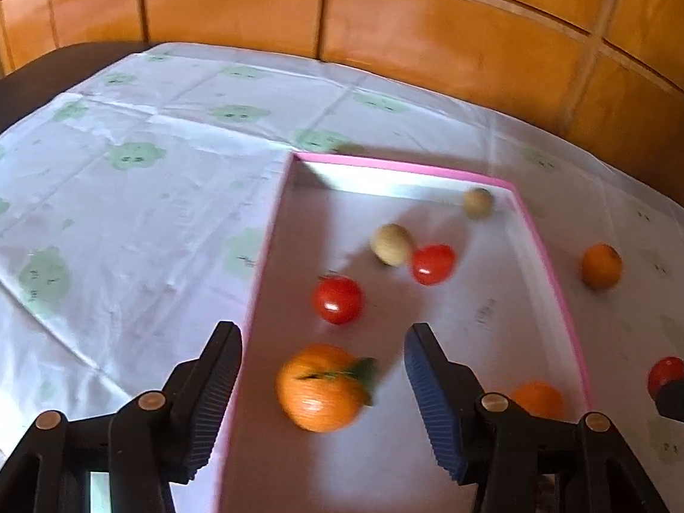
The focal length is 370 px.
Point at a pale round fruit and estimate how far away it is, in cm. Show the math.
Pixel: (391, 243)
Opposite edges: (377, 229), (409, 261)
Span in pixels = √((409 − 377)² + (261 − 229)²) = 45 px
Real span ≈ 2.9 cm
Depth = focal length × real span / span in pixels = 370 × 2.9 / 45 = 23.8 cm
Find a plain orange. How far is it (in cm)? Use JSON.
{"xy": [538, 400], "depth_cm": 14.6}
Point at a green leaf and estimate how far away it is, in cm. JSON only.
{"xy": [365, 376], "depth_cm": 15.3}
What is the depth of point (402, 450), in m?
0.157
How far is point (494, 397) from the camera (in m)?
0.075
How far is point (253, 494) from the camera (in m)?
0.135
